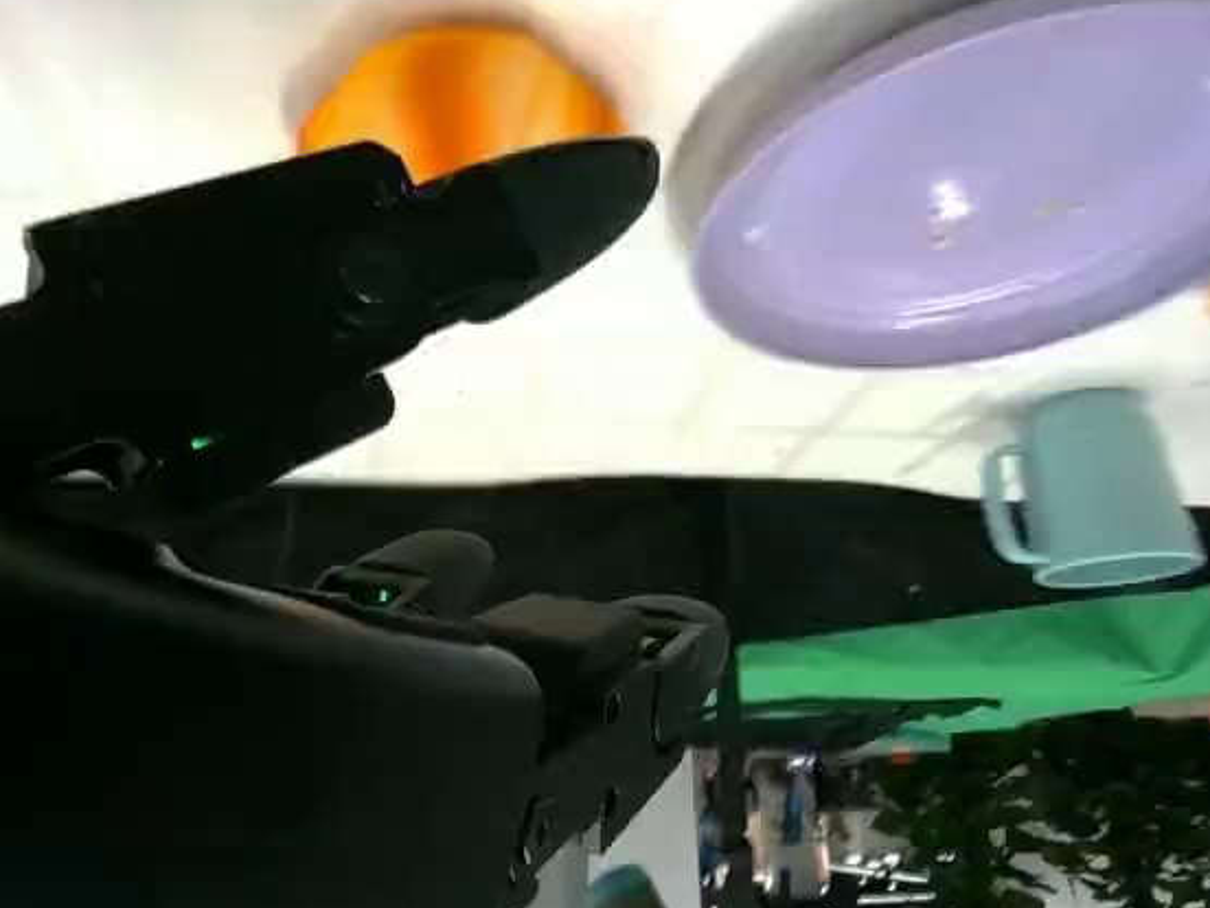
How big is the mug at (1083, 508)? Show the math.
Physical span: about 11.5 cm
Endpoints: (1043, 399), (1111, 584)
Span in pixels = sqrt((1111 - 1043)^2 + (584 - 399)^2) = 197 px
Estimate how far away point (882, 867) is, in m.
4.391
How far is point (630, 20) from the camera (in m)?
0.235
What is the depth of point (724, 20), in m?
0.236
